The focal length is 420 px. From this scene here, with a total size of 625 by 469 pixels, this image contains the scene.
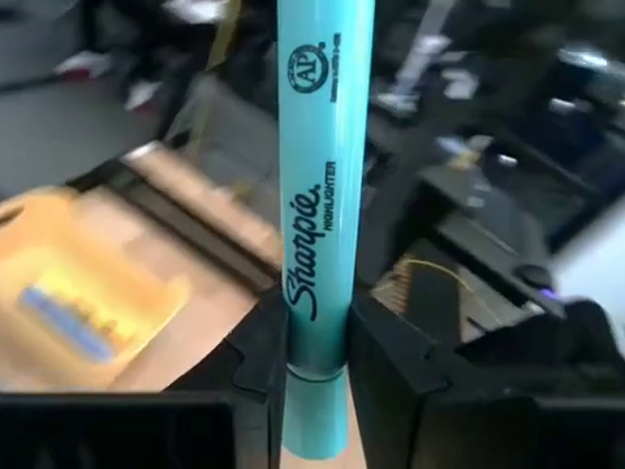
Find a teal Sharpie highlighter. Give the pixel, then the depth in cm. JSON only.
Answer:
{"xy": [323, 222], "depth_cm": 8.5}

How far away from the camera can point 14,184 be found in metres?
1.536

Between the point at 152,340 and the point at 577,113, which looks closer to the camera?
the point at 152,340

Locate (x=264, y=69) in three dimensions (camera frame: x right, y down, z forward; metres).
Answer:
(-0.366, -1.247, 3.181)

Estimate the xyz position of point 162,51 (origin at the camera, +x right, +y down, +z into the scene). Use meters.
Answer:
(-0.889, -1.079, 2.421)

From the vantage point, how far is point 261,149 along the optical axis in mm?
2844

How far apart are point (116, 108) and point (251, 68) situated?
1230mm

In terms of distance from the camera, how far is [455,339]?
2.256 meters

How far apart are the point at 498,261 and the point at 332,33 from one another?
3.484 feet

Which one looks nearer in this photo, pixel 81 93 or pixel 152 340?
pixel 152 340

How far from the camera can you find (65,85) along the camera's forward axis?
221.6cm

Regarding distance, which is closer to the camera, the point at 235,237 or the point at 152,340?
the point at 152,340

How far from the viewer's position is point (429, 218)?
103.8 cm

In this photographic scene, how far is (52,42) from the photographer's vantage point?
8.171 ft

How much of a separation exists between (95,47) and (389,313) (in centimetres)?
282.7

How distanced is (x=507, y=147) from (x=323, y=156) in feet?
11.260

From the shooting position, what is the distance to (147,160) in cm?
68.9

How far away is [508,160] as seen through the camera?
3180 millimetres
